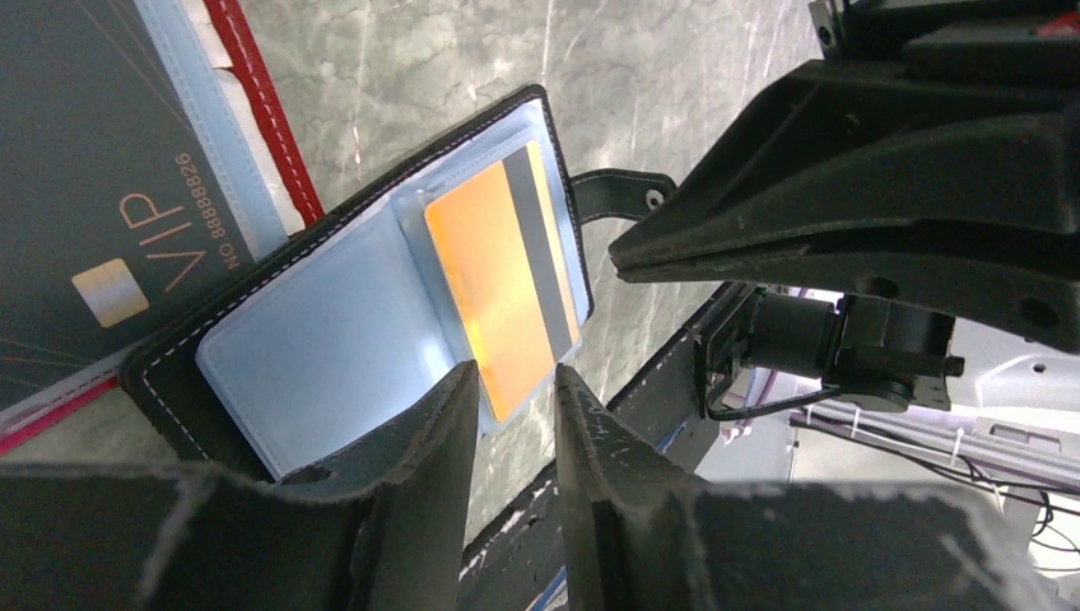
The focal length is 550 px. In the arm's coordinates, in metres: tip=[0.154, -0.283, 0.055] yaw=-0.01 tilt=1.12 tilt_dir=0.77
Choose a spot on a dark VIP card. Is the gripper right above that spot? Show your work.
Dark VIP card: at (121, 238)
Spot straight below the gripper: (433, 354)
Offset right in the picture ≈ -0.075 m
Offset up in the picture ≈ 0.039 m
Picture right, in the arm's axes = (cos(yaw), sin(yaw)) = (cos(-0.01), sin(-0.01)) = (1.000, -0.010)
Picture up, in the arm's axes = (-sin(yaw), cos(yaw)) = (0.010, 1.000)
Move = offset right × picture right + offset up × picture up = -0.075 × (1.000, -0.010) + 0.039 × (0.010, 1.000) = (-0.075, 0.040) m
New position = tip + move = (0.154, -0.283) + (-0.075, 0.040) = (0.079, -0.243) m
Length of the move = √((-0.075)² + 0.040²) = 0.085 m
Lined up (within 0.02 m)? 0.085 ≥ 0.02, so no
